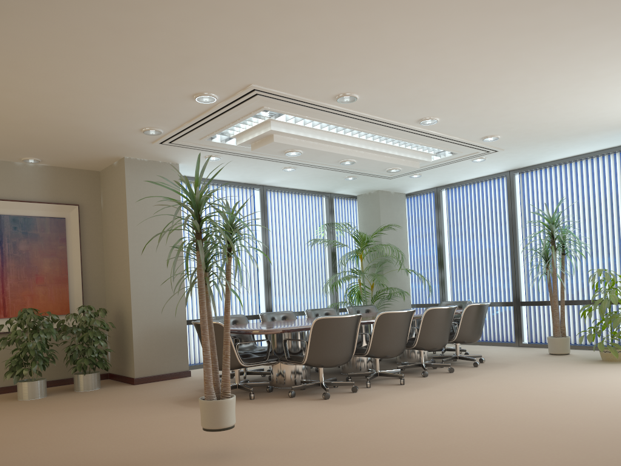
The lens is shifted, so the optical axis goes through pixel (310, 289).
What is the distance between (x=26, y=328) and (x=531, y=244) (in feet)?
25.6

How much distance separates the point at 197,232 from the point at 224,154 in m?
3.95

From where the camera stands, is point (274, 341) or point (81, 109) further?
point (274, 341)

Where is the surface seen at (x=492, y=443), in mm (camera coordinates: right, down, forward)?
(1249, 1050, 3665)

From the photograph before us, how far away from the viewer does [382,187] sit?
10178 mm

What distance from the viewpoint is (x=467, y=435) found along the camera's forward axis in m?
3.88

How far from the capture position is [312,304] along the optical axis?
10.2 metres

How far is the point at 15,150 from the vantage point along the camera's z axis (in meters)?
6.59

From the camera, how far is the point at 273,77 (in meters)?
4.81

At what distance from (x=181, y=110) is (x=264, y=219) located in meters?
3.98

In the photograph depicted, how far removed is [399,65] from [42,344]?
5.02 metres

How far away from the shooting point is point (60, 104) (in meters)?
5.17

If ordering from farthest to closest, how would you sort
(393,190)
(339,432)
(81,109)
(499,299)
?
(393,190)
(499,299)
(81,109)
(339,432)

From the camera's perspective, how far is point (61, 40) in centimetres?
394

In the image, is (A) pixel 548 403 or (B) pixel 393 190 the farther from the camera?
(B) pixel 393 190

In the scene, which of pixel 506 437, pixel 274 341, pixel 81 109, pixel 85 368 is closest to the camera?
pixel 506 437

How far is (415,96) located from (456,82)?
46 centimetres

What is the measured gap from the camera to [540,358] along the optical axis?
25.2 ft

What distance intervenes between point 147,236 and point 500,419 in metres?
5.12

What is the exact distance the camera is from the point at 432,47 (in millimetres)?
4362

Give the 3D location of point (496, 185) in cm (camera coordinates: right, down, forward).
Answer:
(332, -185, 953)

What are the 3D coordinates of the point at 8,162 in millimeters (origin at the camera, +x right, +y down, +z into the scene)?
(-3988, -1686, 7068)

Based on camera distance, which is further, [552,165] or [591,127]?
[552,165]
